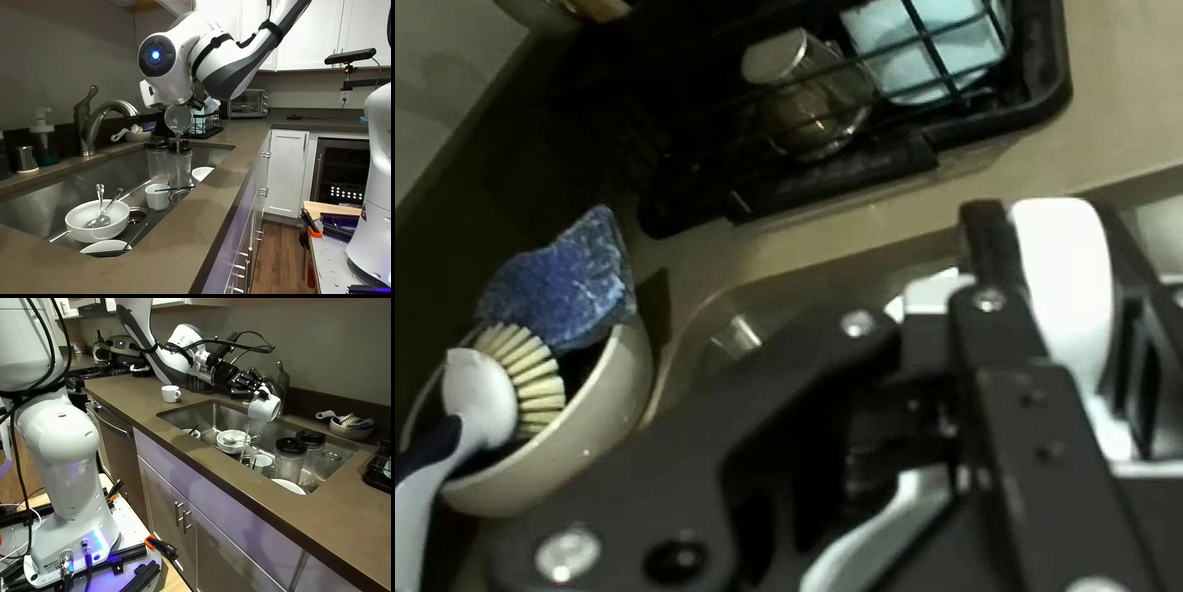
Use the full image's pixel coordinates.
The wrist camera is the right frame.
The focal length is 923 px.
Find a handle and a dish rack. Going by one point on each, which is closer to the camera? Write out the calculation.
Handle: pixel (1071, 291), depth ≈ 14.3 cm
Dish rack: pixel (1052, 40), depth ≈ 54.1 cm
Compare the depths: 14.3 < 54.1
Closer: handle
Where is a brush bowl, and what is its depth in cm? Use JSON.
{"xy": [569, 428], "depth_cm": 42.9}
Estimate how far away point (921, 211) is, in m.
0.49
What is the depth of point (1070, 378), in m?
0.10
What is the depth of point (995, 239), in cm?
15.0
